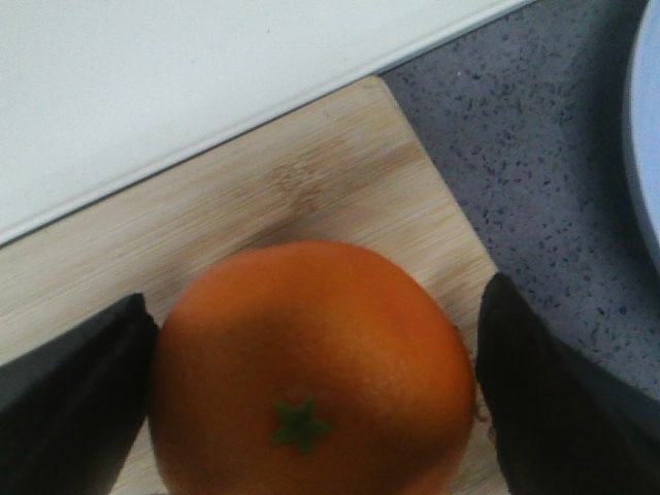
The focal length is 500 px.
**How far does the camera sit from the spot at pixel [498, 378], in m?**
0.101 meters

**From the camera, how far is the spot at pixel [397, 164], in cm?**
16.5 centimeters

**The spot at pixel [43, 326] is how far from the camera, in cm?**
15.0 centimeters

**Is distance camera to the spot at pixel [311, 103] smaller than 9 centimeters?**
no

